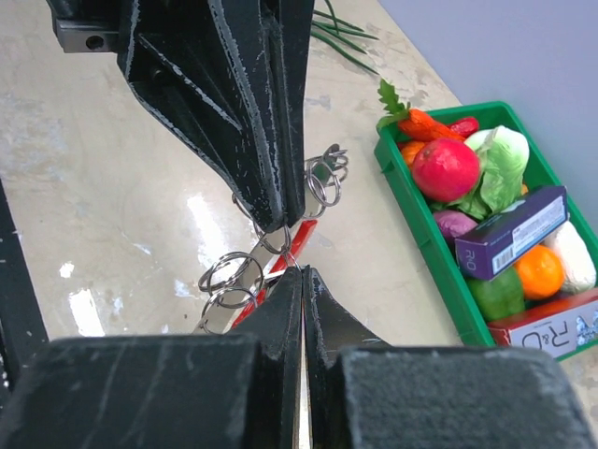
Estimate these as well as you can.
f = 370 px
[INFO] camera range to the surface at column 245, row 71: 10.8 cm.
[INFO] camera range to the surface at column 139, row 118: 51.6 cm.
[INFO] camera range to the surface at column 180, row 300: 42.5 cm.
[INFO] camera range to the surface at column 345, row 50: 65.8 cm.
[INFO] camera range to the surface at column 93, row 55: 54.6 cm.
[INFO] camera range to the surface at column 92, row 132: 49.3 cm.
